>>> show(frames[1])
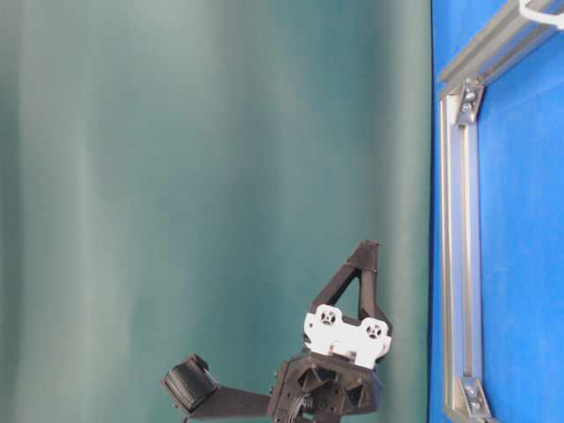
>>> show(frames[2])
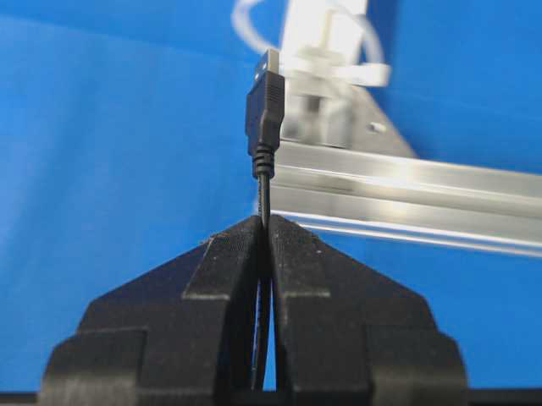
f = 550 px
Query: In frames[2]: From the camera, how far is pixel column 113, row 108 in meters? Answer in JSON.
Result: {"answer_m": 0.247}
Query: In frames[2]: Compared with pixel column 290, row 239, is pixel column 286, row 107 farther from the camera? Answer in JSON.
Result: {"answer": true}
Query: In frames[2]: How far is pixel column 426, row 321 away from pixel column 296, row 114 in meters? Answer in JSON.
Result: {"answer_m": 0.155}
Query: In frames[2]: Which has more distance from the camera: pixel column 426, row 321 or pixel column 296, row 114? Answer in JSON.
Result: {"answer": "pixel column 296, row 114"}
